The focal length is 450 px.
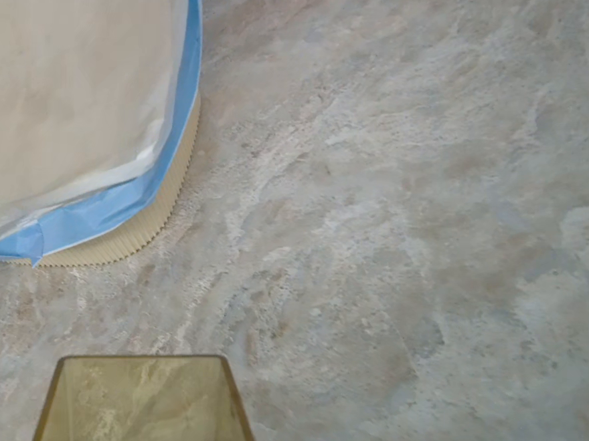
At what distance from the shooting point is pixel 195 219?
12.67 inches

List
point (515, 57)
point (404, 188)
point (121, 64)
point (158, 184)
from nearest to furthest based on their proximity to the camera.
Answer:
1. point (121, 64)
2. point (158, 184)
3. point (404, 188)
4. point (515, 57)

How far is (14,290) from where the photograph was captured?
0.989ft

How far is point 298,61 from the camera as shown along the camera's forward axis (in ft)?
1.334

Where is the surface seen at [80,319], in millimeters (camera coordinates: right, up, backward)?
(-146, -63, -282)

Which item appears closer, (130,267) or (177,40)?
(177,40)

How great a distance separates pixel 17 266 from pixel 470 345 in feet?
1.009

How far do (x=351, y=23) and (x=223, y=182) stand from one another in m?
0.182

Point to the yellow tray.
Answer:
[142,422]

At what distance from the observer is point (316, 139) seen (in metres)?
0.351

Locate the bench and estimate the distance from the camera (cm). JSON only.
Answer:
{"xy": [514, 268], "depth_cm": 27.9}

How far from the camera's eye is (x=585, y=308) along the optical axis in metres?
0.264

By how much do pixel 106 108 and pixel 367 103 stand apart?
0.209 m

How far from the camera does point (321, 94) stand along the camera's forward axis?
14.89 inches

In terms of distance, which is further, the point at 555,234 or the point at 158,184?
the point at 555,234

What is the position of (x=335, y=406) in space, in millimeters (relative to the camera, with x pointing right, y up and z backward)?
(19, -89, -242)

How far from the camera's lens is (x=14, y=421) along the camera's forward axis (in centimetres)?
24.3

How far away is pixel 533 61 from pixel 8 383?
0.405 metres

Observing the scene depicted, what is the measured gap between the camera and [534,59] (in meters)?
0.367
